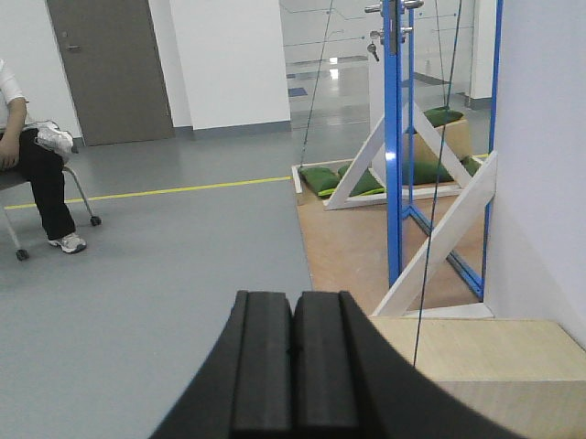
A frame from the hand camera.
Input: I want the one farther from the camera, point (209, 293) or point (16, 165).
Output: point (16, 165)
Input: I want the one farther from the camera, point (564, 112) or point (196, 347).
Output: point (196, 347)
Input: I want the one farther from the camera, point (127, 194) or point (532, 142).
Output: point (127, 194)
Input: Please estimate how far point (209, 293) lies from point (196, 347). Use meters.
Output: 0.35
